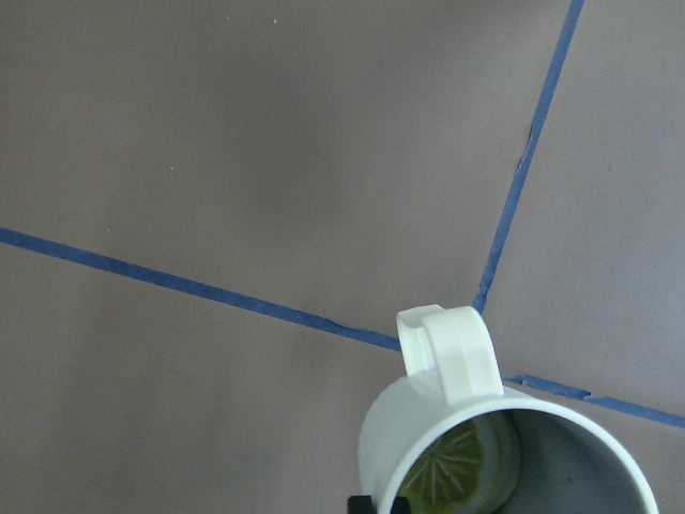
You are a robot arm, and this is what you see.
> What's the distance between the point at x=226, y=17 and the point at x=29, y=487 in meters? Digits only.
0.360
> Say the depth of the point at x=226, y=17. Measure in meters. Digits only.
0.344
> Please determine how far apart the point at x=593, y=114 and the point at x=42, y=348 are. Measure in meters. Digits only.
0.449
